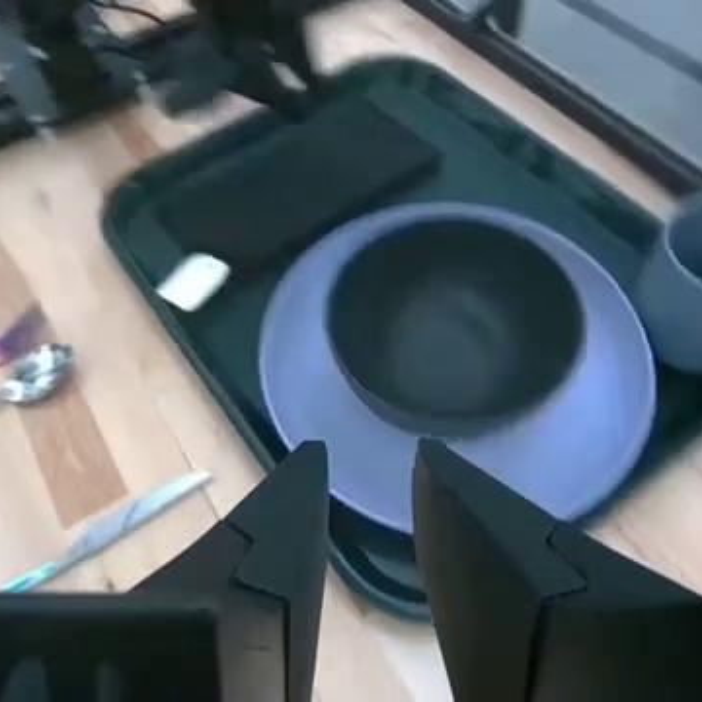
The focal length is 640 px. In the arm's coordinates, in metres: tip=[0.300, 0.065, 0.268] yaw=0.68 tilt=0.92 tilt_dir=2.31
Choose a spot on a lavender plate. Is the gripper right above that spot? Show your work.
Lavender plate: at (560, 455)
Spot straight below the gripper: (365, 661)
Offset right in the image ≈ 0.125 m
Offset up in the image ≈ 0.114 m
Image right, in the arm's axes = (cos(yaw), sin(yaw)) = (cos(0.68), sin(0.68)) = (0.778, 0.629)
Image up, in the arm's axes = (-sin(yaw), cos(yaw)) = (-0.629, 0.778)
Move = offset right × image right + offset up × image up = 0.125 × (0.778, 0.629) + 0.114 × (-0.629, 0.778) = (0.026, 0.167) m
New position = tip + move = (0.300, 0.065) + (0.026, 0.167) = (0.326, 0.232) m
Length of the move = √(0.026² + 0.167²) = 0.169 m
Lined up (within 0.02 m)? 0.169 ≥ 0.02, so no
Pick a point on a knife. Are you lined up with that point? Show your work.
Knife: at (114, 525)
Spot straight below the gripper: (365, 661)
Offset right in the image ≈ -0.156 m
Offset up in the image ≈ 0.080 m
Image right, in the arm's axes = (cos(yaw), sin(yaw)) = (cos(0.68), sin(0.68)) = (0.778, 0.629)
Image up, in the arm's axes = (-sin(yaw), cos(yaw)) = (-0.629, 0.778)
Move = offset right × image right + offset up × image up = -0.156 × (0.778, 0.629) + 0.080 × (-0.629, 0.778) = (-0.172, -0.036) m
New position = tip + move = (0.300, 0.065) + (-0.172, -0.036) = (0.128, 0.029) m
Length of the move = √((-0.172)² + (-0.036)²) = 0.176 m
Lined up (within 0.02 m)? 0.176 ≥ 0.02, so no
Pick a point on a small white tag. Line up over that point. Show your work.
Small white tag: at (195, 279)
Spot straight below the gripper: (365, 661)
Offset right in the image ≈ -0.118 m
Offset up in the image ≈ 0.265 m
Image right, in the arm's axes = (cos(yaw), sin(yaw)) = (cos(0.68), sin(0.68)) = (0.778, 0.629)
Image up, in the arm's axes = (-sin(yaw), cos(yaw)) = (-0.629, 0.778)
Move = offset right × image right + offset up × image up = -0.118 × (0.778, 0.629) + 0.265 × (-0.629, 0.778) = (-0.258, 0.132) m
New position = tip + move = (0.300, 0.065) + (-0.258, 0.132) = (0.042, 0.197) m
Length of the move = √((-0.258)² + 0.132²) = 0.290 m
Lined up before moving (within 0.02 m)? 0.290 ≥ 0.02, so no
